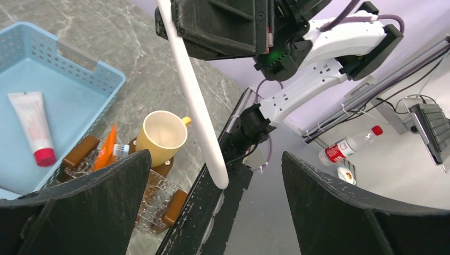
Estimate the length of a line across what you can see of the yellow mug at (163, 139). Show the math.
Real span ≈ 7.7 cm
Opposite edges: (139, 133), (182, 145)
Span in pixels = √((182 - 139)² + (145 - 133)²) = 45 px
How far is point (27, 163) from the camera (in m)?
0.378
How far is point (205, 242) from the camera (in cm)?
46.2
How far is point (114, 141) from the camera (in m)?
0.308
